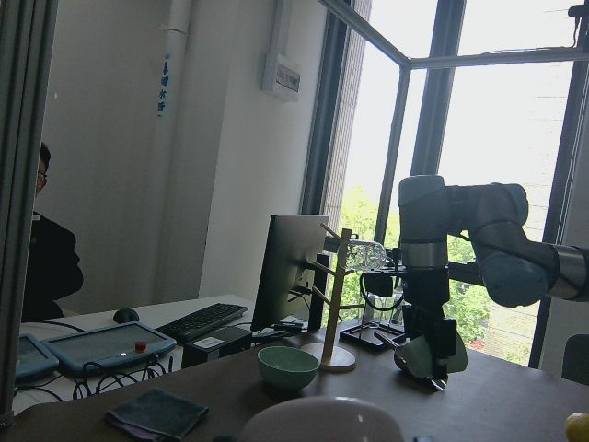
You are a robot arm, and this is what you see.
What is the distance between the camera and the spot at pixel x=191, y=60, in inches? approximately 101.2 inches
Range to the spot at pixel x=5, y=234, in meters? approximately 0.593 meters
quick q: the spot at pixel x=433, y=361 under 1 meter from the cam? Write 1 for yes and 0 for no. 1
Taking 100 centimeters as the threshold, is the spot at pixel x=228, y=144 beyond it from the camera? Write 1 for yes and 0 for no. 1
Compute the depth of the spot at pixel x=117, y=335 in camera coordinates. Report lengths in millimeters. approximately 1233 millimeters
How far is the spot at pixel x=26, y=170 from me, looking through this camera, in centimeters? approximately 59.9 centimeters
